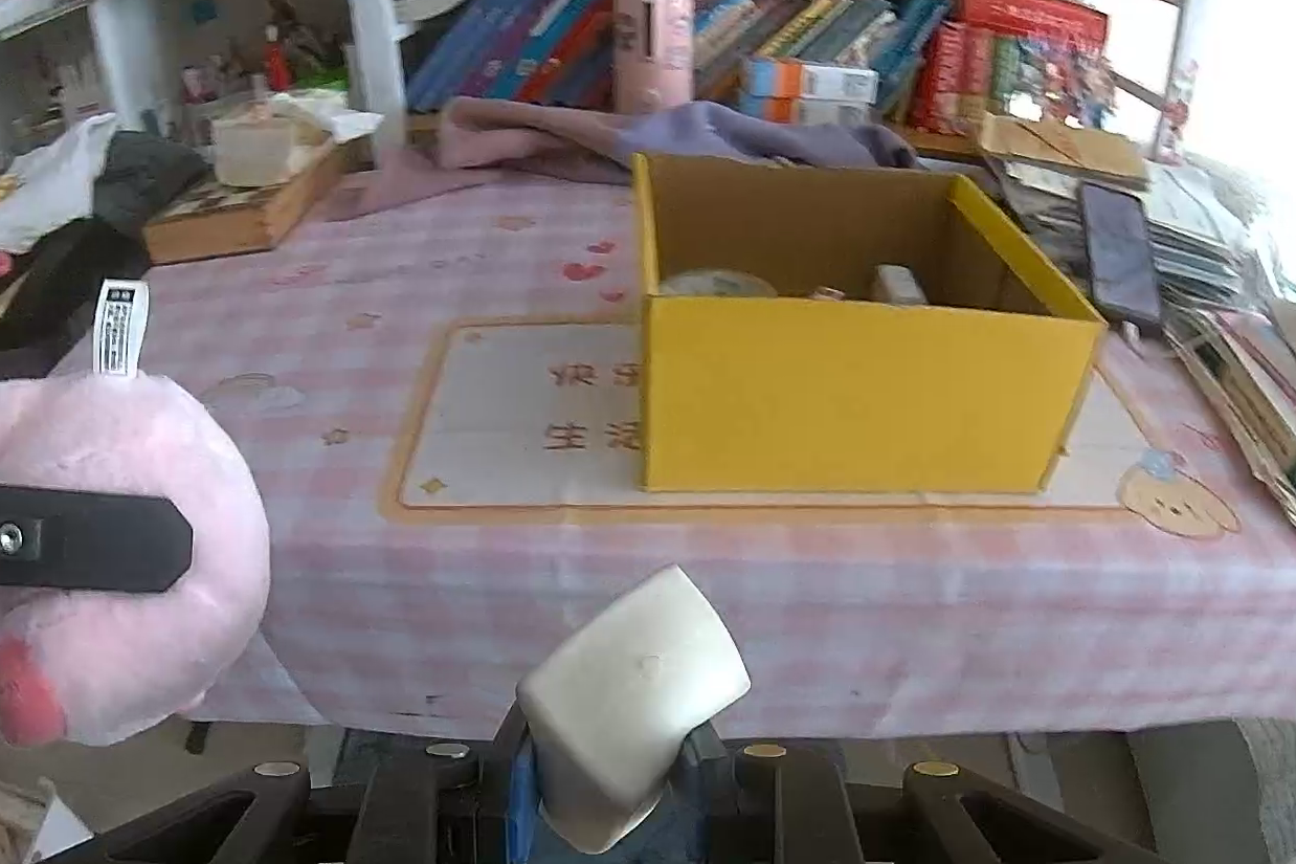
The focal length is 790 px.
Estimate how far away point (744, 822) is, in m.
0.091
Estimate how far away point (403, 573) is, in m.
0.401
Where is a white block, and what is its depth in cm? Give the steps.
Position in the image: (639, 704)
Edges: (565, 640), (673, 764)
Apparent size = sqrt((673 - 565)^2 + (764 - 640)^2) = 164 px
Actual size ≈ 2.6 cm
Distance = focal length * actual size / apparent size = 790 * 2.6 / 164 = 12.5 cm
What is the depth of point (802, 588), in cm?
39.1
